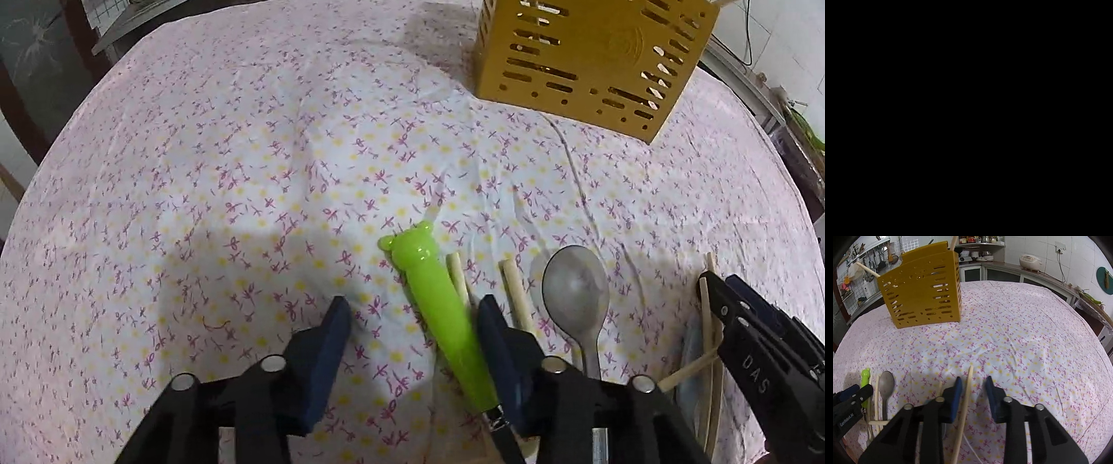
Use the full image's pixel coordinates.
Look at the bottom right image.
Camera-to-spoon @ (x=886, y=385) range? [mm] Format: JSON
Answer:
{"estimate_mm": 112}
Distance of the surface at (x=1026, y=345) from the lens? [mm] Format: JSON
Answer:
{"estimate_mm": 158}
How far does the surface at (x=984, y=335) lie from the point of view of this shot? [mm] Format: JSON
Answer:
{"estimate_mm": 174}
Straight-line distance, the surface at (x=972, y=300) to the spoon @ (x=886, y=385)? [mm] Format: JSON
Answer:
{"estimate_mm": 261}
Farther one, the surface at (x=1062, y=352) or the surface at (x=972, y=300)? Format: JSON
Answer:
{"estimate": "surface at (x=972, y=300)"}
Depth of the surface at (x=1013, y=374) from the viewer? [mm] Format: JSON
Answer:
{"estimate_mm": 129}
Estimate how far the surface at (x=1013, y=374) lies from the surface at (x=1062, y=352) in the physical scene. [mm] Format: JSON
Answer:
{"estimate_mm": 115}
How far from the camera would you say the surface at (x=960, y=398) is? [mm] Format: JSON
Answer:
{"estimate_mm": 114}
